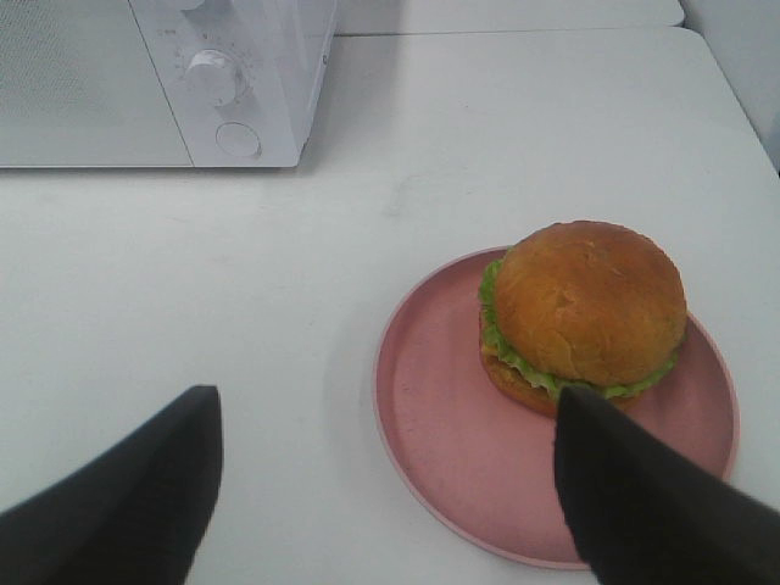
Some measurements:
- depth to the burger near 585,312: 32.0 cm
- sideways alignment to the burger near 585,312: right 10.6 cm
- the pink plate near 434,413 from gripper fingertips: 26.5 cm
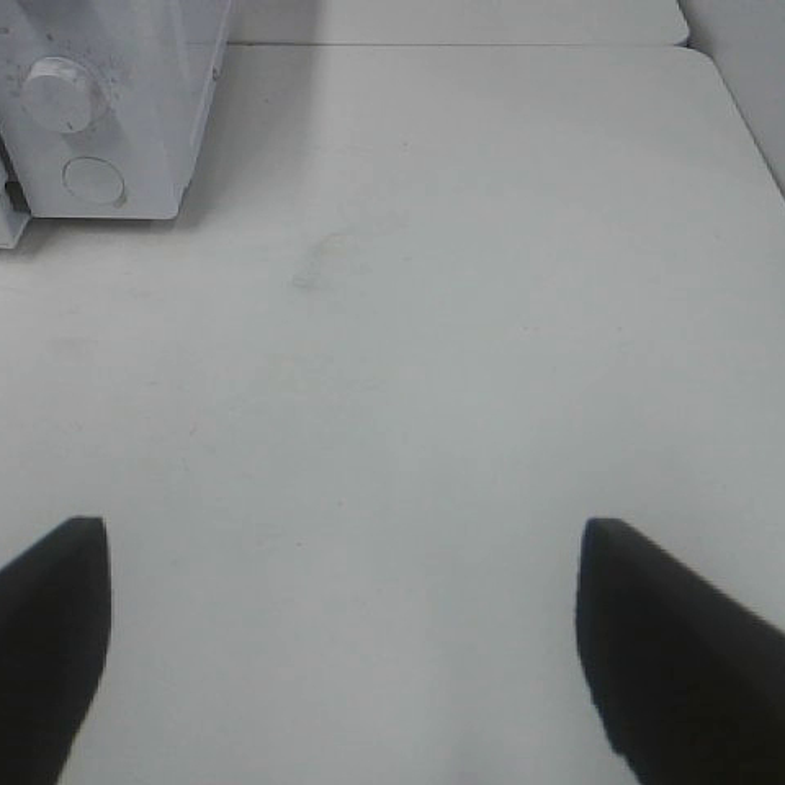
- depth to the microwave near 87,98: 43.6 cm
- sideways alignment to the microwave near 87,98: left 13.0 cm
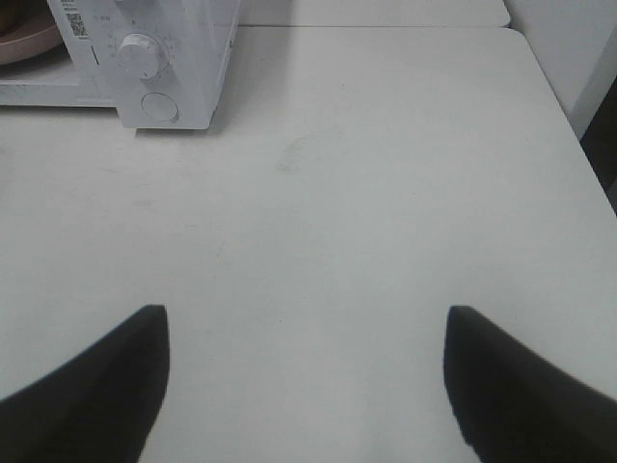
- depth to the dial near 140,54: 43.1 cm
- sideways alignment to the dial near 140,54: left 14.2 cm
